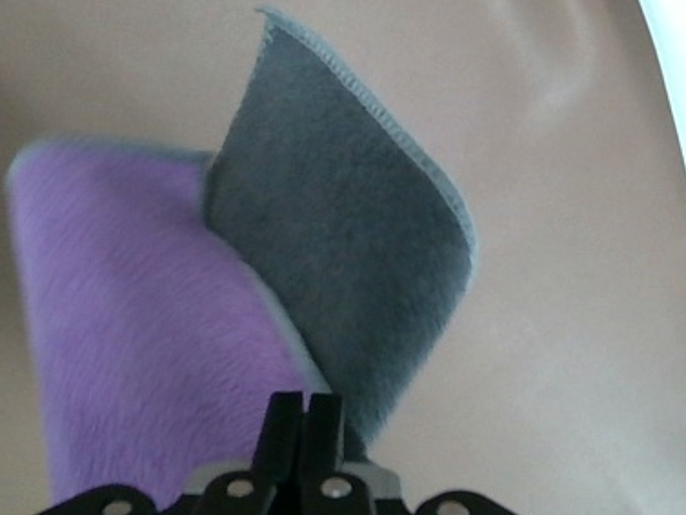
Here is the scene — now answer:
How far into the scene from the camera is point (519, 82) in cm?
56.7

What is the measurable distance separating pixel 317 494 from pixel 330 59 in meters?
0.115

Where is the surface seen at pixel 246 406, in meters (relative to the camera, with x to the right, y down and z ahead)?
(-0.021, 0.032, 0.158)

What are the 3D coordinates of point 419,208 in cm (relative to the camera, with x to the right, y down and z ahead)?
(1.9, -1.2, 17.2)

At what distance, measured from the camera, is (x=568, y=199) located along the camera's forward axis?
673mm

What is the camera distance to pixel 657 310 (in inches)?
33.45

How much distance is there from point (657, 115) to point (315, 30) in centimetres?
36.3

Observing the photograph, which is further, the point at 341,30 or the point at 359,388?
the point at 341,30

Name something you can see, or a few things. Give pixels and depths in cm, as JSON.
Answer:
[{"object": "towel", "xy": [126, 295], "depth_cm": 18.7}]

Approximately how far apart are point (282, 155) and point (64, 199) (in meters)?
0.076

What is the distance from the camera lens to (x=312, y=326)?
18.1 centimetres

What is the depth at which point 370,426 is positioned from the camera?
17.4 centimetres

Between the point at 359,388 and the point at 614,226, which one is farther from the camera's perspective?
the point at 614,226

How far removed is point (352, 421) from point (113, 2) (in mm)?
344

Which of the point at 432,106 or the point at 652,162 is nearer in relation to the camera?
the point at 432,106

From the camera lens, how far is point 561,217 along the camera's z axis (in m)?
0.685

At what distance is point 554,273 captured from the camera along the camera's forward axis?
733mm

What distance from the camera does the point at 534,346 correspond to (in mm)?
796
